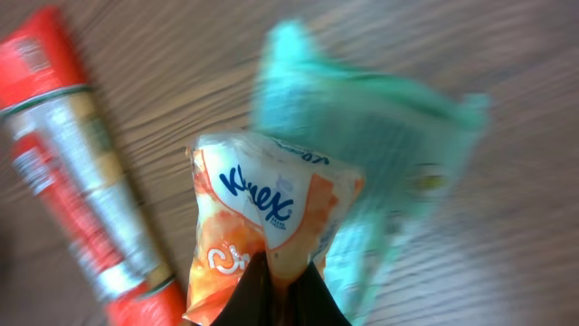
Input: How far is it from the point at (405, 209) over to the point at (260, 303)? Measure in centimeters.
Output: The distance is about 16.9 cm.
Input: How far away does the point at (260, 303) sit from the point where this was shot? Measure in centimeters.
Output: The depth is 6.3 cm.
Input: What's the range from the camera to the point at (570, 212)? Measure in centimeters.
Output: 18.2 cm from the camera.
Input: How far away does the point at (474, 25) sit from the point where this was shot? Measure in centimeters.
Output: I'd estimate 17.2 cm.
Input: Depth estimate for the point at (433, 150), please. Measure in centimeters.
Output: About 19.2 cm.
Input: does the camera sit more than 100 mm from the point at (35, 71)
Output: Yes
